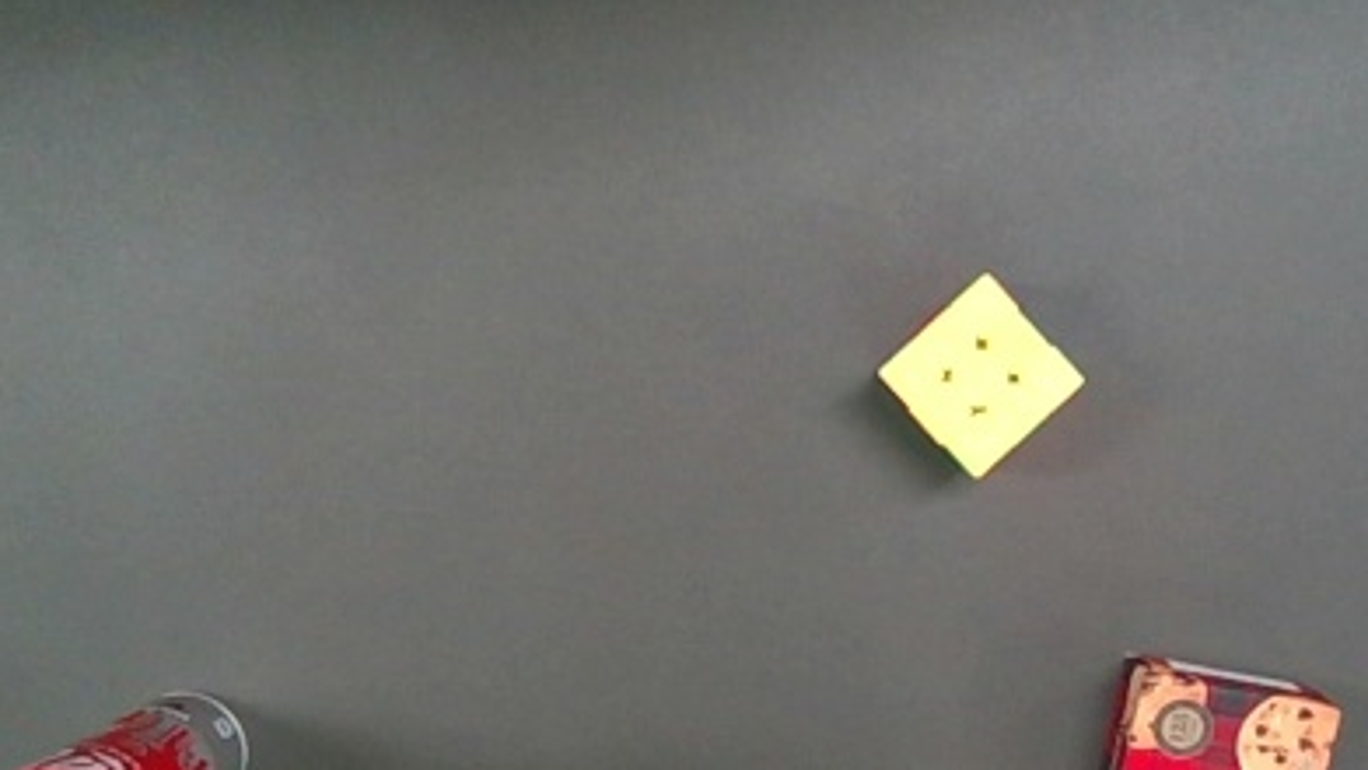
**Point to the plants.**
The camera can't see the plants from here.

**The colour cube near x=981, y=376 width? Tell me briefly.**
roughly 5.7 cm

